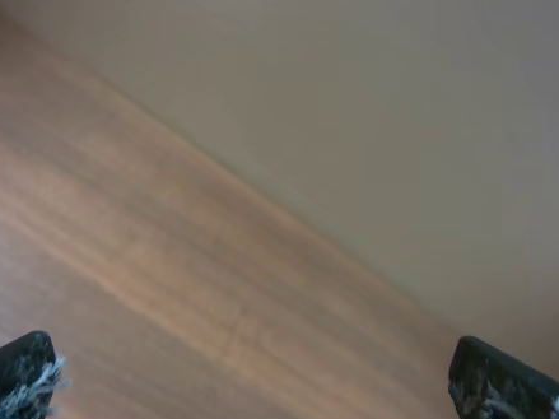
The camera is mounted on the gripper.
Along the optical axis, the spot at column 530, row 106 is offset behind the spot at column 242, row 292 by nine centimetres.
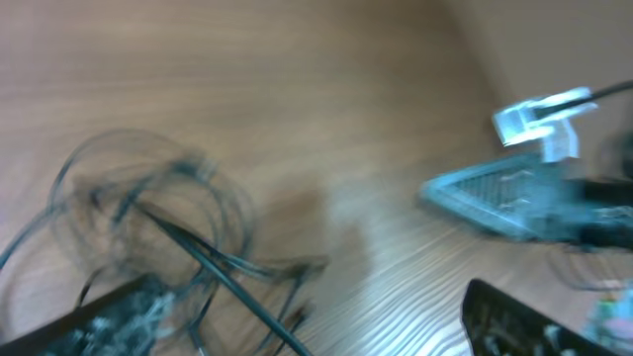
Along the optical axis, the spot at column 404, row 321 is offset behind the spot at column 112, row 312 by thirty-one centimetres.
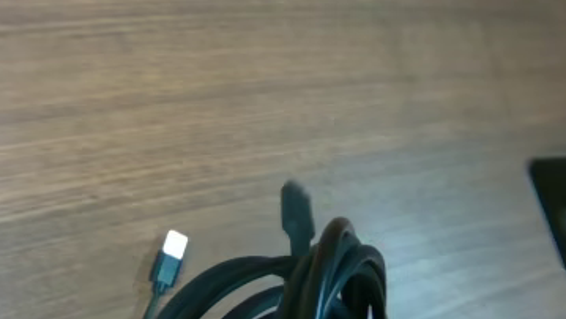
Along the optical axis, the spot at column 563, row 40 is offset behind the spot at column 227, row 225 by twenty centimetres.
